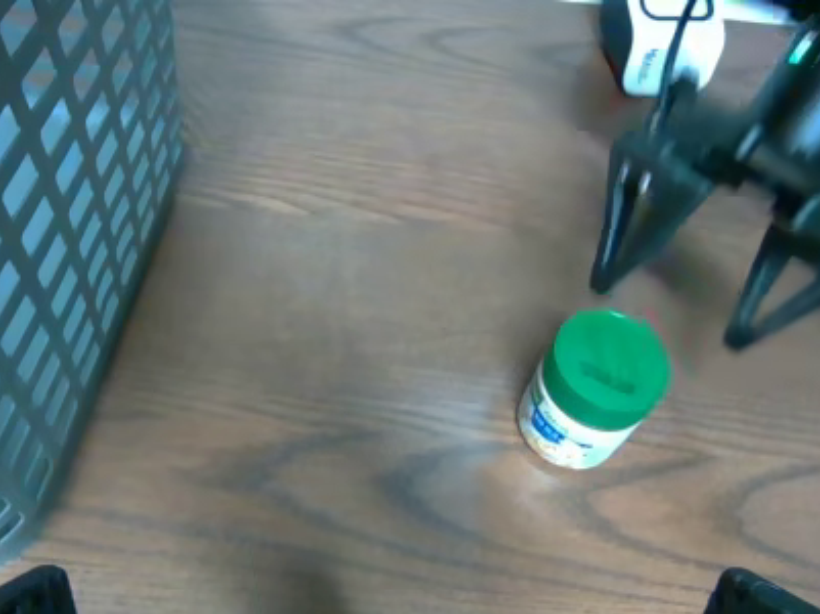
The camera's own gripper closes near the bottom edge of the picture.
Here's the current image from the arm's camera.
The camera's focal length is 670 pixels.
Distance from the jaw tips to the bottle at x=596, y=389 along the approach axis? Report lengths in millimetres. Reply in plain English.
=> Counting only the direction the gripper points, the bottle at x=596, y=389 is ahead of the jaw tips by 235 millimetres.
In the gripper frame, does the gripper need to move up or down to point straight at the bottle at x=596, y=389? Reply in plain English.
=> For pointing at the bottle at x=596, y=389, the required vertical shift in the end effector's frame is down.
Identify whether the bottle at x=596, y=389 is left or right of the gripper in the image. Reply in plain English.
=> To reach the bottle at x=596, y=389, the hand has to go right.
